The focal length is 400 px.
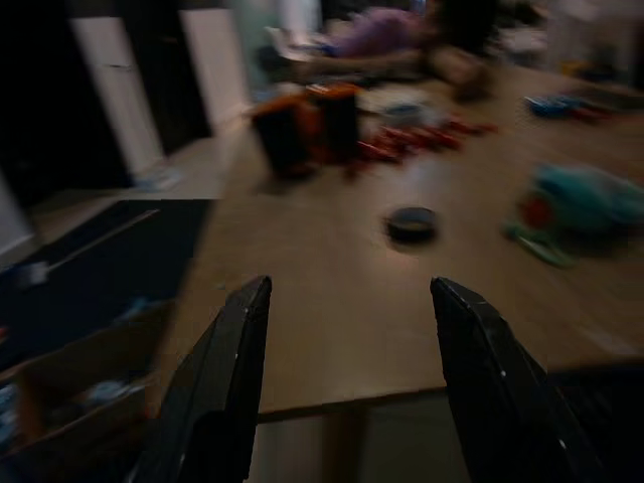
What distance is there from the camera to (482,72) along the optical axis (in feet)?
2.52

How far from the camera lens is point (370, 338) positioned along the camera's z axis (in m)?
0.26

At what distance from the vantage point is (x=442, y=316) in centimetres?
10.6

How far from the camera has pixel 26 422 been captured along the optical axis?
0.97 meters

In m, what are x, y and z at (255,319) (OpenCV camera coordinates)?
(-0.015, 0.017, 0.089)

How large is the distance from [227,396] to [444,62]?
3.140ft

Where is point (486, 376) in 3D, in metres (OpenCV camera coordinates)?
(0.031, 0.025, 0.077)

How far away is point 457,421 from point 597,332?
0.20 m

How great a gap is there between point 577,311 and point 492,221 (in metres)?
0.13

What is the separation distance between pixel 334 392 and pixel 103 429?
935mm

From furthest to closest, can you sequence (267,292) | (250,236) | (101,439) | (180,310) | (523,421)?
(101,439) → (250,236) → (180,310) → (267,292) → (523,421)

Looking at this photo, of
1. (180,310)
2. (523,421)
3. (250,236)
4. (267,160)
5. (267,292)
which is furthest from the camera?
(267,160)

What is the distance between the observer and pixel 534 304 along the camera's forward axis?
267 mm

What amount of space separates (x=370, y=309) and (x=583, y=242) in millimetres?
184

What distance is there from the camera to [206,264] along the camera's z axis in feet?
1.20

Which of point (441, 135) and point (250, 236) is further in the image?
point (441, 135)

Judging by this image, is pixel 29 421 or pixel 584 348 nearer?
pixel 584 348

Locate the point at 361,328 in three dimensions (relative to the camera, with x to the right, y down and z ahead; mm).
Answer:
(26, 56, 268)

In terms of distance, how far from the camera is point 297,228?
407mm

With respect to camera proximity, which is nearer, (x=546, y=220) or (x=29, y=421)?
(x=546, y=220)

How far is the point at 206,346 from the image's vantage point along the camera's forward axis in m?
0.08

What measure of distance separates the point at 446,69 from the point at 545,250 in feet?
2.22

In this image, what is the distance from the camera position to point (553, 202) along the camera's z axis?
32.3cm
